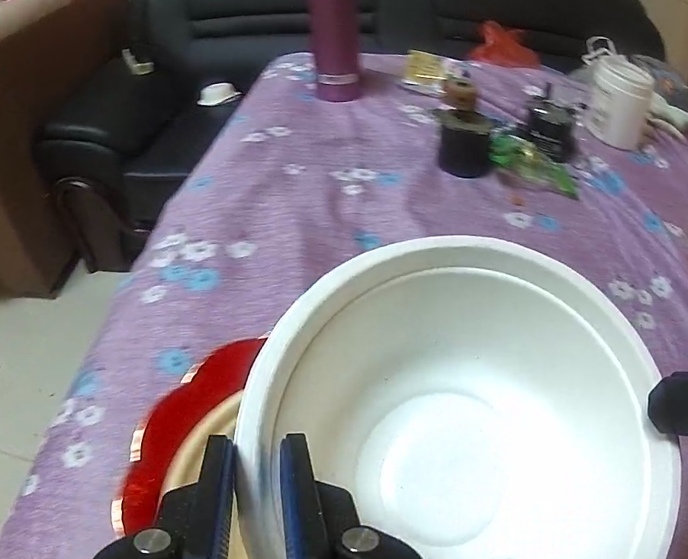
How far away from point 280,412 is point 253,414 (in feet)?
0.045

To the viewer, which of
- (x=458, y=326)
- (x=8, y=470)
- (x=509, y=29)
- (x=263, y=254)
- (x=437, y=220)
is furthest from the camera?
(x=509, y=29)

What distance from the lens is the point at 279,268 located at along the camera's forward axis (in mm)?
354

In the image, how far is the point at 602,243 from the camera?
0.406m

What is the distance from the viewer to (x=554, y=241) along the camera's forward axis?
1.323 ft

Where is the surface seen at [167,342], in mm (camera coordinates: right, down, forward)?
(-122, 43, 307)

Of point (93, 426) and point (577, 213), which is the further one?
point (577, 213)

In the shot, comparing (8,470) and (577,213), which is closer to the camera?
(577,213)

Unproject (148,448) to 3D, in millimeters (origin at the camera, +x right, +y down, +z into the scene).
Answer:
(-99, 87, 214)

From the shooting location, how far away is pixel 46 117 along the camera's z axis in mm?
1130

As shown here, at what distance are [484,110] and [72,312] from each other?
1.316 m

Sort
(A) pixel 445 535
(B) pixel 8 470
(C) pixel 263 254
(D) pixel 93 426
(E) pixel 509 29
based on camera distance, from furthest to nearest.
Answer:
(E) pixel 509 29, (B) pixel 8 470, (C) pixel 263 254, (D) pixel 93 426, (A) pixel 445 535

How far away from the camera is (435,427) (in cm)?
17.1

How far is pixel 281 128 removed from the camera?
524 mm

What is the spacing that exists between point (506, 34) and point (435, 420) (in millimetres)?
1216

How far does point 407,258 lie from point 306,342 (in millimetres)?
47

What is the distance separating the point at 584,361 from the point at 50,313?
1.547 metres

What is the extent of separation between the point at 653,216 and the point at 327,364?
442 mm

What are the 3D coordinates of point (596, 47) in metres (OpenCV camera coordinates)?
(0.885, -0.790, 1.287)

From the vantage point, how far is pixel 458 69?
612 mm

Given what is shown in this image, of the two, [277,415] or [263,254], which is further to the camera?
[263,254]

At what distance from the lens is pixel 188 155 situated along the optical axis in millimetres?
1174

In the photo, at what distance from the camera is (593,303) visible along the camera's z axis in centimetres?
15.8
